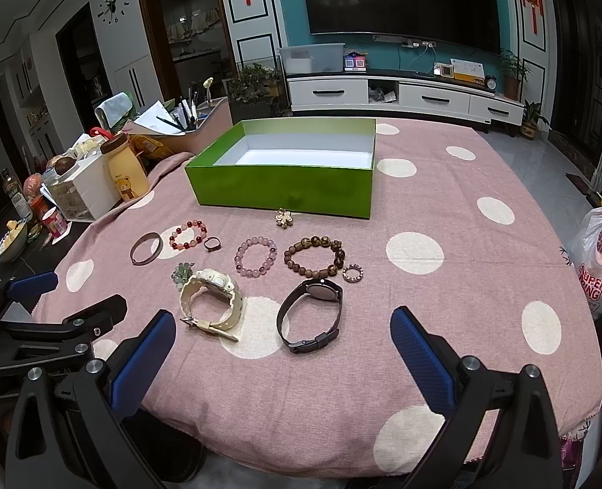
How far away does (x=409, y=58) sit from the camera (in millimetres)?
1568

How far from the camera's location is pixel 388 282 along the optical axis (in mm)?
259

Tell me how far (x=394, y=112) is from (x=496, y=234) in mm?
1808

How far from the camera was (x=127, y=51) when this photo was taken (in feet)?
5.554

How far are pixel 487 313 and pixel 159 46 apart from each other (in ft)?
10.147

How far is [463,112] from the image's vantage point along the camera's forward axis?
152.4 cm

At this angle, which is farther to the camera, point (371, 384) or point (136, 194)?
point (136, 194)

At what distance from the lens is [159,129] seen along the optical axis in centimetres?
47.4

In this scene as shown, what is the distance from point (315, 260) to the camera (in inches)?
11.50

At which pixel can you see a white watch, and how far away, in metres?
[211, 300], 0.265 metres

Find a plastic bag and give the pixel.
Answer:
(597, 258)

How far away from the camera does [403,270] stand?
0.875 ft

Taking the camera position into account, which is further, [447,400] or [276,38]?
[276,38]

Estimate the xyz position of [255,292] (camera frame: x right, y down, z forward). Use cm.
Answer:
(-4.8, 5.1, 26.8)

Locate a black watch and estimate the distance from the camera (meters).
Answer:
(311, 314), 0.243 meters

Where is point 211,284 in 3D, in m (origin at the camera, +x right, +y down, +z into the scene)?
(-0.088, 0.040, 0.243)

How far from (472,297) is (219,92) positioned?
4145 mm

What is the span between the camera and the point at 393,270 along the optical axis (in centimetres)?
26.8

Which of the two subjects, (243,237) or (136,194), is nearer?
(243,237)

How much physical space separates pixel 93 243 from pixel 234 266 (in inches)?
12.18
